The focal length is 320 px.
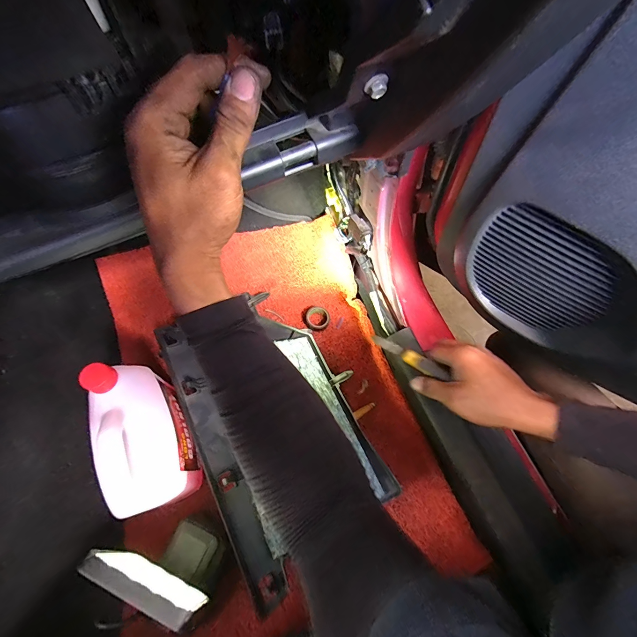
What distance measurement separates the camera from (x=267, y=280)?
0.626m

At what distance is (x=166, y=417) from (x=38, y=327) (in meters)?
0.253

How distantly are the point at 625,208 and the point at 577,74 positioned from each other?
0.376 ft

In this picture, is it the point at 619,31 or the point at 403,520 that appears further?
the point at 403,520

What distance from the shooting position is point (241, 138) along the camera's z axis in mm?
203

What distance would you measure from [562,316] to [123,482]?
523mm

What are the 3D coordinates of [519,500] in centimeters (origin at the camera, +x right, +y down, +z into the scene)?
(24.7, 22.4, 39.9)

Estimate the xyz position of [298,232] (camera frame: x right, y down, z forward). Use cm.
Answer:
(-3.8, -16.5, 62.4)

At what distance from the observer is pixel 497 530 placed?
396 millimetres

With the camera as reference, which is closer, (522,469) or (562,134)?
(562,134)

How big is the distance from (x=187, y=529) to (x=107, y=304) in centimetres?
39.8

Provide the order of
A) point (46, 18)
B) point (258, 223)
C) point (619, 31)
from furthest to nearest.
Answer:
point (258, 223) → point (619, 31) → point (46, 18)

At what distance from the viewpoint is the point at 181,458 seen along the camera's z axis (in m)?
0.407

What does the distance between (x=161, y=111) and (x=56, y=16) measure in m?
0.079

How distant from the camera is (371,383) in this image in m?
0.561

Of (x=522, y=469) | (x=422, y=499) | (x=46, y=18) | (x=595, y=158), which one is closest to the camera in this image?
(x=46, y=18)

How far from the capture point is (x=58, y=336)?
49.9cm

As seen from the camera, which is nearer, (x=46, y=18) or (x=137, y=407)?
(x=46, y=18)

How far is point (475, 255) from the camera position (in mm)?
410

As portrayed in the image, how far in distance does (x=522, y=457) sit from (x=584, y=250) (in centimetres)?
29.2

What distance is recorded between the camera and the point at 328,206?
22.69 inches

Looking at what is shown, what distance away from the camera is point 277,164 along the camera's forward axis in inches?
11.04

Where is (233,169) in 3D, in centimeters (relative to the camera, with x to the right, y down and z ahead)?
(-5.2, -9.0, 19.7)
